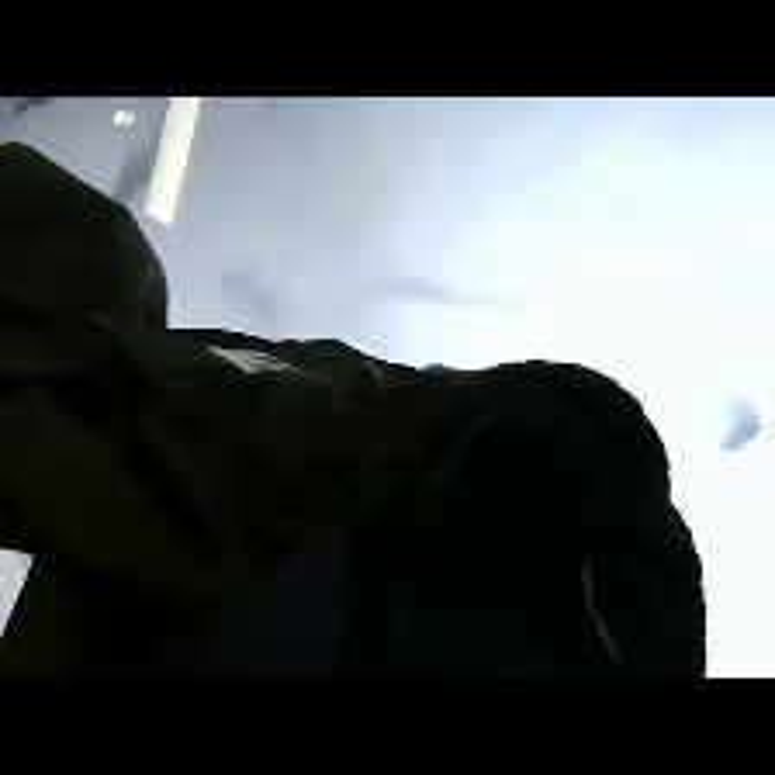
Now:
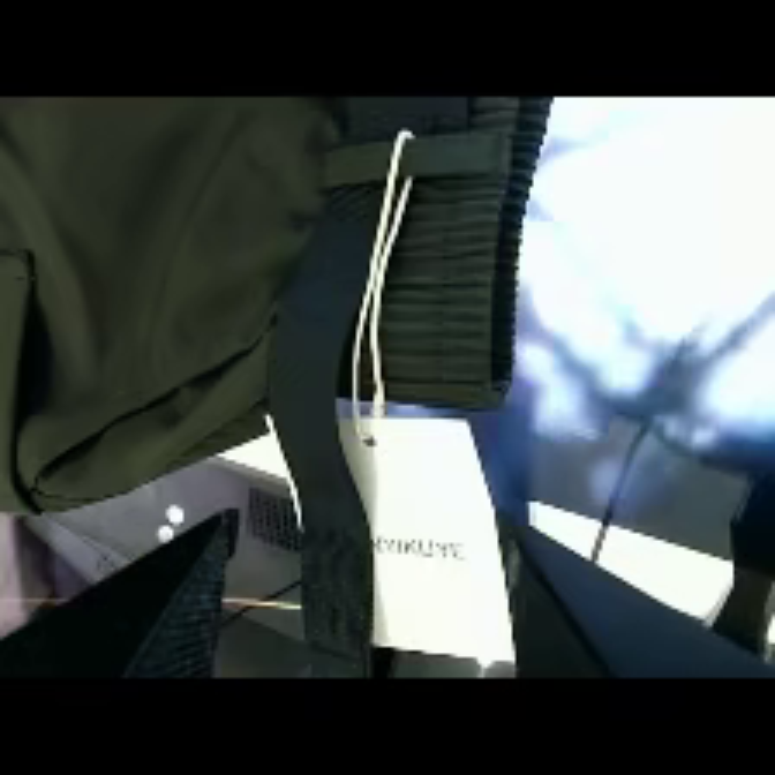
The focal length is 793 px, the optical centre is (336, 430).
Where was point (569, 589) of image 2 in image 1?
on the gripper
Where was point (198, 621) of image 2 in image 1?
on the gripper
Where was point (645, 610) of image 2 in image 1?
on the gripper
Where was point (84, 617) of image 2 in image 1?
on the gripper
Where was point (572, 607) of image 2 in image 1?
on the gripper
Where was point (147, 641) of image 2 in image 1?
on the gripper
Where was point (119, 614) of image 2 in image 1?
on the gripper
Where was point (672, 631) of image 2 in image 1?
on the gripper
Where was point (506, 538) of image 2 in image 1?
on the gripper
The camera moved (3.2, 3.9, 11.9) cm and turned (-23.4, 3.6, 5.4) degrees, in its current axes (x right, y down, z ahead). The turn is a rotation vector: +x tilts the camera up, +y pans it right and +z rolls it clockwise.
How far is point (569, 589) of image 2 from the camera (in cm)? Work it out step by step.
Match in image 1: it moves with the camera, so can't triangulate
Depth ≈ 12.7 cm
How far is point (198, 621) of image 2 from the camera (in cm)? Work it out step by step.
Match in image 1: it moves with the camera, so can't triangulate
Depth ≈ 14.2 cm
